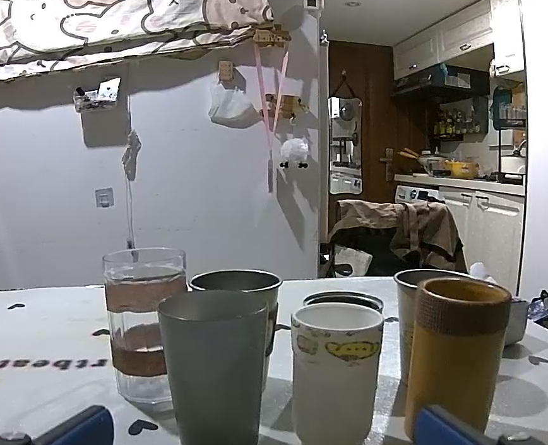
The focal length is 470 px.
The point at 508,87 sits 2.571 m from the camera.
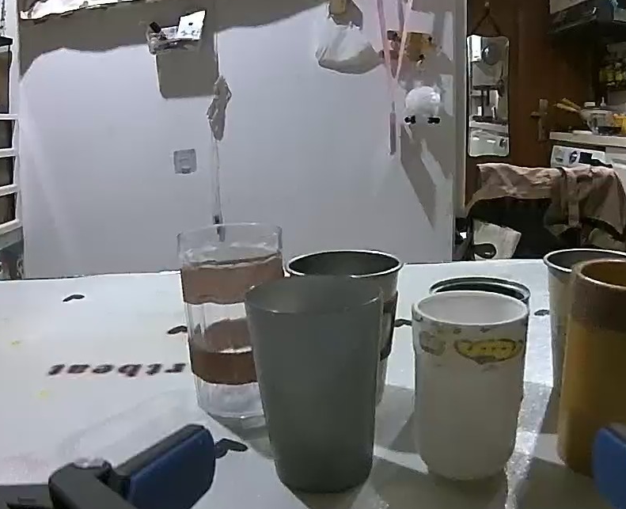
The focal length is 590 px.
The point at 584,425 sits 0.304 m from the camera.
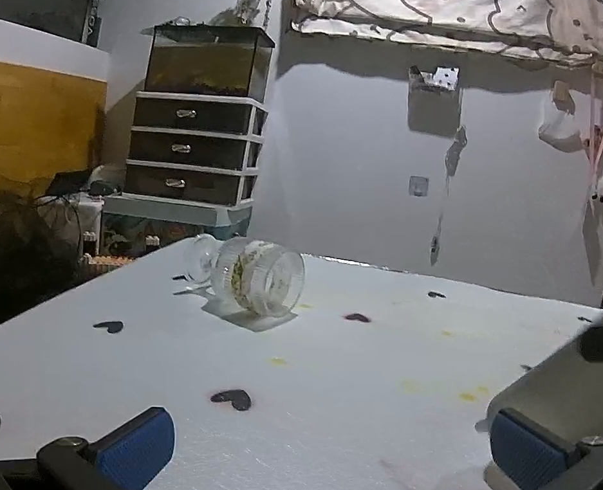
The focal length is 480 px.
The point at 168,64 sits 1.223 m from the camera.
